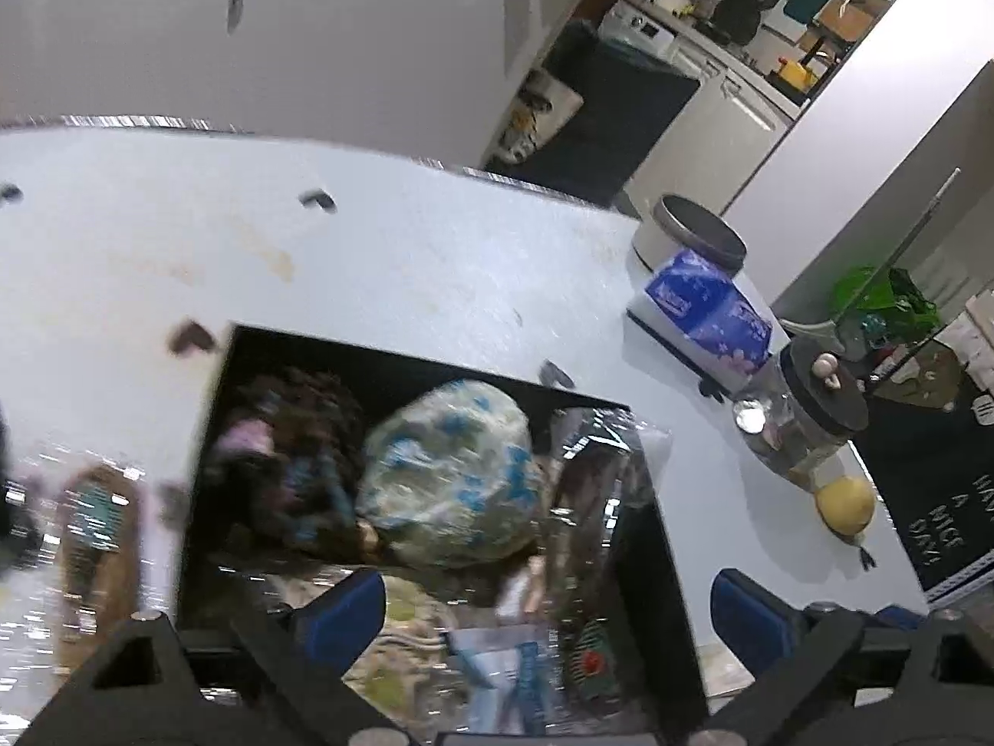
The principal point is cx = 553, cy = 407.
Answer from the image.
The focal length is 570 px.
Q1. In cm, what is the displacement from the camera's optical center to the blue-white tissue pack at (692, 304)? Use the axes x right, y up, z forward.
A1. (12.1, 11.6, 45.7)

